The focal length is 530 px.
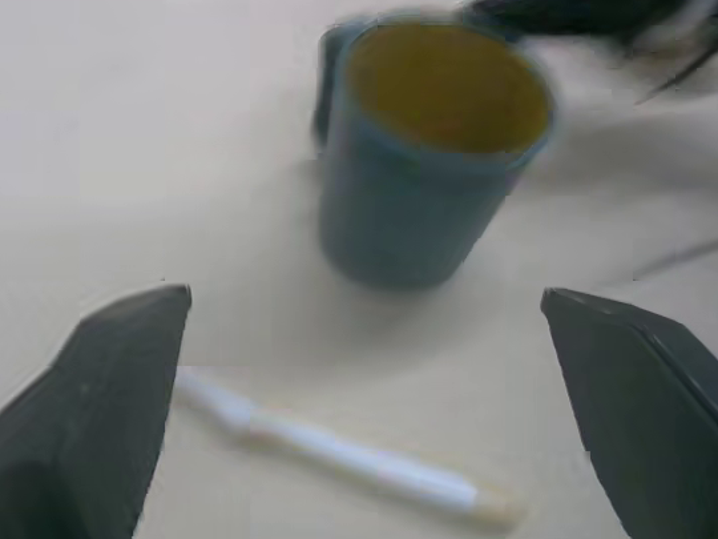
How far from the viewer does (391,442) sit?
0.178m

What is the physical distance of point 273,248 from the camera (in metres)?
0.215

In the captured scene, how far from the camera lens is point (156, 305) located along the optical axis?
0.270ft

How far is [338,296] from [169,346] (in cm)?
12.4

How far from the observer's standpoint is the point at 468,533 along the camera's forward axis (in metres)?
0.166

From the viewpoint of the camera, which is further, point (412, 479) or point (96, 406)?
point (412, 479)

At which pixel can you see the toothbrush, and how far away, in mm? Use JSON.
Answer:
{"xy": [335, 453], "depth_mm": 174}

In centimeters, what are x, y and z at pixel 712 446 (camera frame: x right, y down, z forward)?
(4.1, 2.1, 6.3)

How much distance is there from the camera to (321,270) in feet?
0.703

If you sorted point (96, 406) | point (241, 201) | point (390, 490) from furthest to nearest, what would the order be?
point (241, 201)
point (390, 490)
point (96, 406)

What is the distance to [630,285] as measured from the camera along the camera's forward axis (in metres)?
0.230

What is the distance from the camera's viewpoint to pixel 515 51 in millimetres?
191

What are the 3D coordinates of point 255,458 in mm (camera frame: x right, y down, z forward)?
(-33, 61, 168)

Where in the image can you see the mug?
[435, 145]

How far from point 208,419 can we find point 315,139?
138 mm

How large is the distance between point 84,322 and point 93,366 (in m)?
0.012

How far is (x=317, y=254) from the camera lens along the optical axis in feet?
0.715

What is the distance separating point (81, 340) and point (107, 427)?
1.3cm
